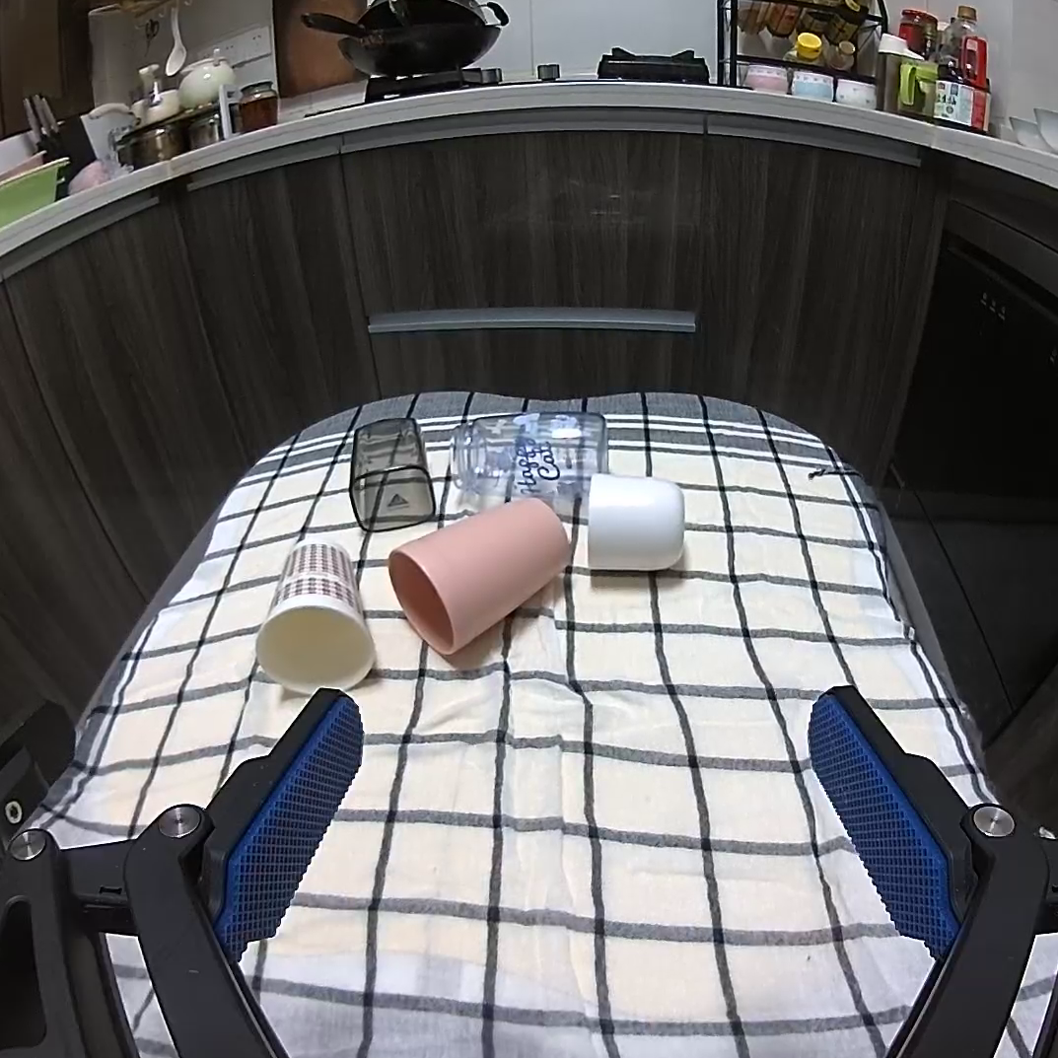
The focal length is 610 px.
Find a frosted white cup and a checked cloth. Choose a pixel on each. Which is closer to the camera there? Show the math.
Frosted white cup: pixel (633, 515), depth ≈ 40.4 cm
Checked cloth: pixel (584, 893), depth ≈ 26.3 cm
Compare the depths: 26.3 < 40.4
Closer: checked cloth
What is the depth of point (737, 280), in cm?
93.0
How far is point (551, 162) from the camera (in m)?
0.83
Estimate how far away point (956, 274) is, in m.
0.76
